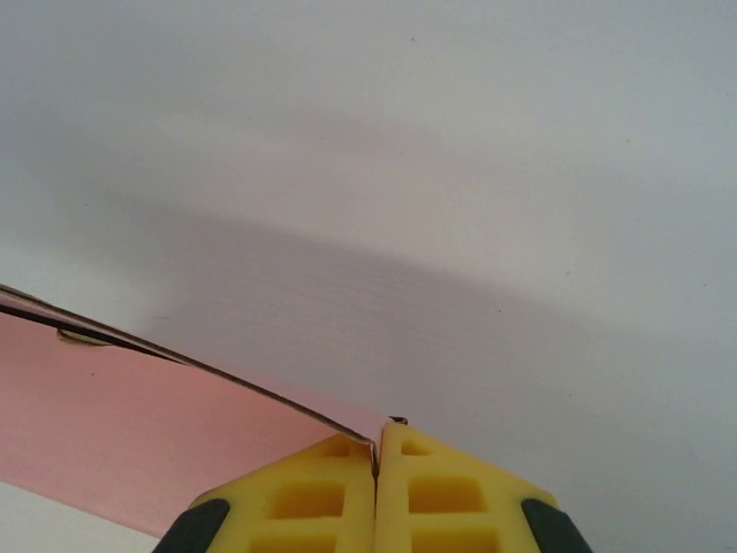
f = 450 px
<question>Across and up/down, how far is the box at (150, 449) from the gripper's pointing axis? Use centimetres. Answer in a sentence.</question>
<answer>The in-plane displacement from the gripper axis to the box at (150, 449) amounts to 6.0 centimetres left and 2.1 centimetres down.</answer>
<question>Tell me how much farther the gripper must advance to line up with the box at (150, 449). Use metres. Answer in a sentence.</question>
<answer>The remaining forward travel before the fingers are even with the box at (150, 449) is 0.018 metres.</answer>
